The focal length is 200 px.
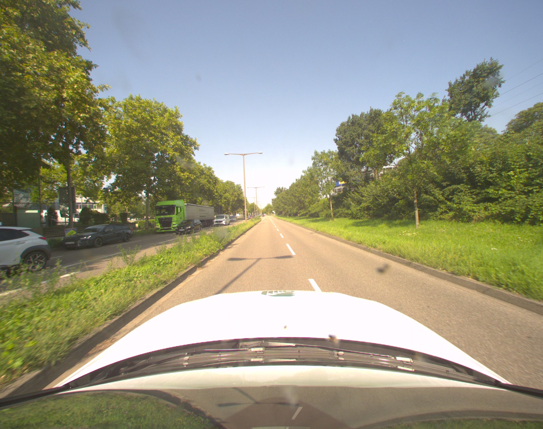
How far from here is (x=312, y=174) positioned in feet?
82.9

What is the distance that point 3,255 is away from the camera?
18.8 ft

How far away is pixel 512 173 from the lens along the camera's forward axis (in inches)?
392

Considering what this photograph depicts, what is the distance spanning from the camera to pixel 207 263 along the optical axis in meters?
6.68

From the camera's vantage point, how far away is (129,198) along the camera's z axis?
24.4 meters

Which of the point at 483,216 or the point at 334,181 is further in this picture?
the point at 334,181

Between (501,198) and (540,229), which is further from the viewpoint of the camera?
(501,198)

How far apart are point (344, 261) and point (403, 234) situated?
20.6 feet

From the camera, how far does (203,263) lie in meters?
6.36

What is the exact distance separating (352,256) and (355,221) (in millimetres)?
14766

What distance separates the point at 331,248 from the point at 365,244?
55.8 inches

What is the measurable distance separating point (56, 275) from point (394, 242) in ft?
35.8

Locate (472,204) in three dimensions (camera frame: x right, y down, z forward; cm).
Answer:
(1109, -48, 1143)

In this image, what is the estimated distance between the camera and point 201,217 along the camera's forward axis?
101ft

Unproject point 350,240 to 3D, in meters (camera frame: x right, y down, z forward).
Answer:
(3.84, 1.39, 10.41)

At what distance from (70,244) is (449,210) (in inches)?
922

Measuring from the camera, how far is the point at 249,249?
931cm

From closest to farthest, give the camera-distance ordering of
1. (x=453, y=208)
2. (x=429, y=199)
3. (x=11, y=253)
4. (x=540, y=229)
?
(x=11, y=253), (x=540, y=229), (x=453, y=208), (x=429, y=199)

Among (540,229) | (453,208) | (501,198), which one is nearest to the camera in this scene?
(540,229)

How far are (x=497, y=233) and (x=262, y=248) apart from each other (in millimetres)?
9054

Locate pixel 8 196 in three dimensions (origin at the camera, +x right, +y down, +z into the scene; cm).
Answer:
(-1686, -103, 1285)

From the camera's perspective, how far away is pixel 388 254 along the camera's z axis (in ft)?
22.6

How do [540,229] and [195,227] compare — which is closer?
[540,229]
